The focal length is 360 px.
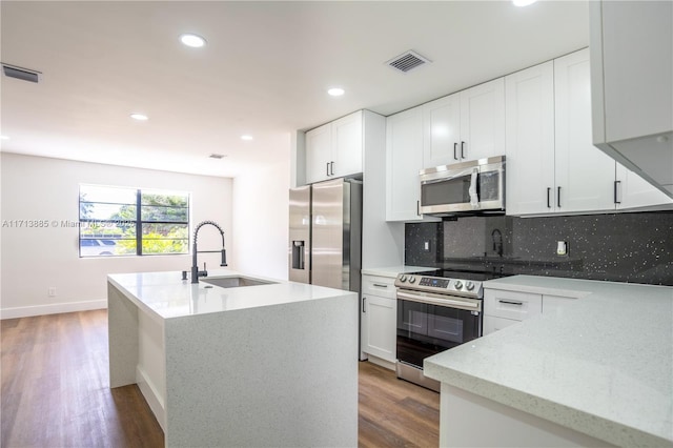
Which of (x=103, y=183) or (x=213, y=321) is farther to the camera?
(x=103, y=183)

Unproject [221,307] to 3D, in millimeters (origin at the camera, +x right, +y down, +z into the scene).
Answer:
(-534, 388, 1673)

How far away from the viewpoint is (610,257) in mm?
2463

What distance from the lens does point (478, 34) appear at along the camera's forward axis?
218cm

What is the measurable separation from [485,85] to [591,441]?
2.79 m

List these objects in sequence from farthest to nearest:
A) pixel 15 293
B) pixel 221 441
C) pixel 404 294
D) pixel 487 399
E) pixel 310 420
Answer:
pixel 15 293 → pixel 404 294 → pixel 310 420 → pixel 221 441 → pixel 487 399

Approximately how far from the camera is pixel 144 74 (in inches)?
107

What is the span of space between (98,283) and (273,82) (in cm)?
505

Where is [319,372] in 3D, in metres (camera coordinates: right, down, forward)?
(-0.09, 0.78, 1.89)

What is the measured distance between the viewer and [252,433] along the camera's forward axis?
5.46 ft

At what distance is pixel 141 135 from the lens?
4.36 m

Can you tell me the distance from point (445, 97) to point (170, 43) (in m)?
2.18

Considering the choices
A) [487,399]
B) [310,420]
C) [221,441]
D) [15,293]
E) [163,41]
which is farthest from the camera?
[15,293]

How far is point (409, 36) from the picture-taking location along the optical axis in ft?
7.22

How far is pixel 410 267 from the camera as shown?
12.0 ft

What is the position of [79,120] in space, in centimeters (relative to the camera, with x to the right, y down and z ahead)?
(-271, -109, 379)

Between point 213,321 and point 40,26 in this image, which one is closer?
point 213,321

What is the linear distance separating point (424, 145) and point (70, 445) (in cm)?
334

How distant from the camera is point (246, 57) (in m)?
2.45

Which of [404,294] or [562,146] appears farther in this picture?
[404,294]

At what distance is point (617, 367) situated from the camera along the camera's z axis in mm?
790

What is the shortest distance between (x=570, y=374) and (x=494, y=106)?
2.52m

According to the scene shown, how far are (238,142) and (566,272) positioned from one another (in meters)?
3.90
